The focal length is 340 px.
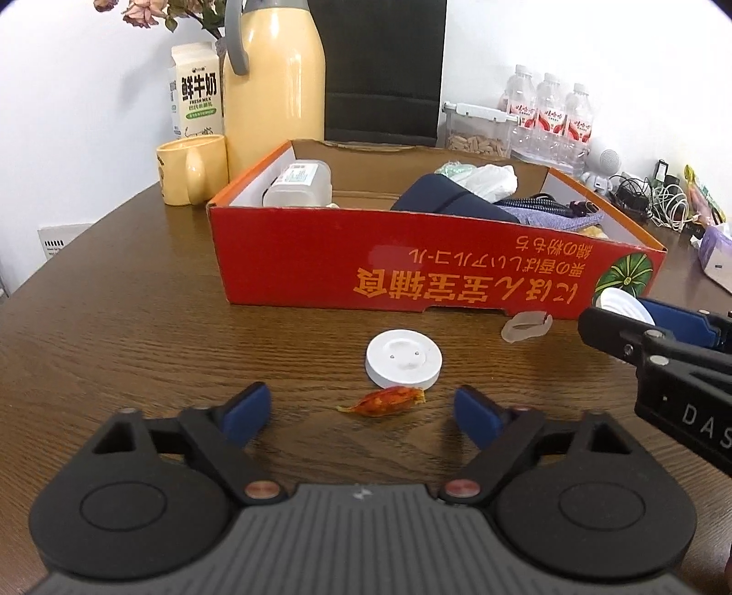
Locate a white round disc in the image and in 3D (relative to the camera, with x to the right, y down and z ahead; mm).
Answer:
[404, 361], at (21, 29, 177)

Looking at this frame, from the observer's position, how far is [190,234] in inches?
12.36

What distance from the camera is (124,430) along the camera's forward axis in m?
0.074

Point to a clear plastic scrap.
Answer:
(526,325)

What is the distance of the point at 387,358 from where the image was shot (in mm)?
178

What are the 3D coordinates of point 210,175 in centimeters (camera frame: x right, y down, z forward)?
(-19.3, -16.5, 37.8)

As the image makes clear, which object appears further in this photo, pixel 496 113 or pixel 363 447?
pixel 496 113

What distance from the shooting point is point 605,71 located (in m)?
0.442

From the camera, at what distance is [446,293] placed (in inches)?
8.32

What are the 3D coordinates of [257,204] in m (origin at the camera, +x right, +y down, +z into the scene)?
(-0.082, -0.078, 0.247)

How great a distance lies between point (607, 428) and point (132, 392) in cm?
21.6

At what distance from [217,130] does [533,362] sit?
54.6 centimetres

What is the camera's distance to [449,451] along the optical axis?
144 millimetres

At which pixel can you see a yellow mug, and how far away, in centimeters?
[192,172], 32.7 centimeters

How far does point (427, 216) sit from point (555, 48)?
0.623 metres

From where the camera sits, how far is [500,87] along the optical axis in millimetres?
516

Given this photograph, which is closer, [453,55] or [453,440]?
[453,440]

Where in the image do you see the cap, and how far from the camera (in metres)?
(624, 306), 0.140 metres

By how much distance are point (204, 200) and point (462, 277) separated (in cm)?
31.9

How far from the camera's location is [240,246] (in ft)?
0.631

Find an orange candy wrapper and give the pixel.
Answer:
(381, 401)

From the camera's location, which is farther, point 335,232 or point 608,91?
point 608,91

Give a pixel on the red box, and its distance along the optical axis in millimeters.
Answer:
(366, 256), 195 millimeters
